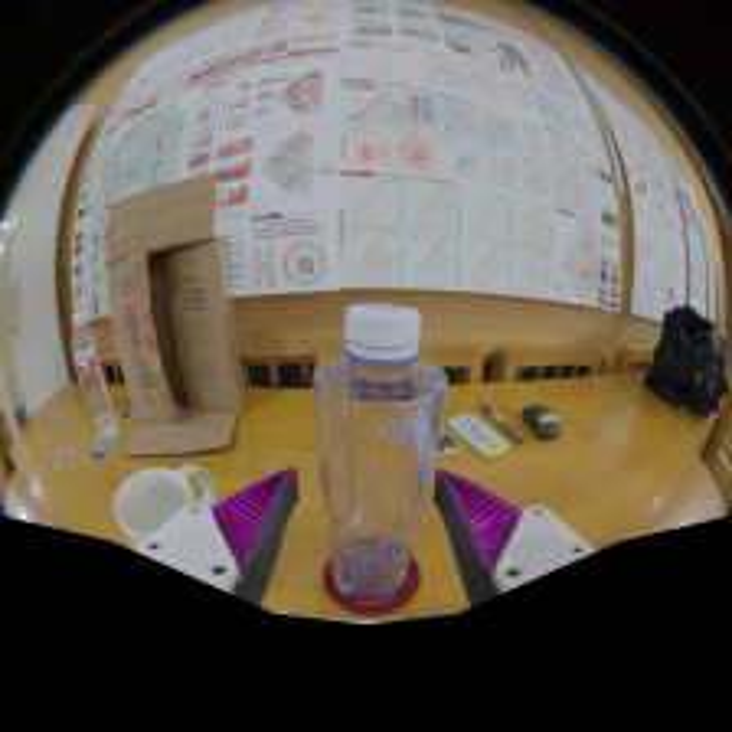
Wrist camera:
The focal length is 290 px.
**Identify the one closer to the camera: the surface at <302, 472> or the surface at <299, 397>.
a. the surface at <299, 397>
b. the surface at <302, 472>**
b.

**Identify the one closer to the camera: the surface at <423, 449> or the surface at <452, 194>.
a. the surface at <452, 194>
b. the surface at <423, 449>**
b.

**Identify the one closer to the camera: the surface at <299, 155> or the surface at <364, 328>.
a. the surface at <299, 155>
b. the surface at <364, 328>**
b.

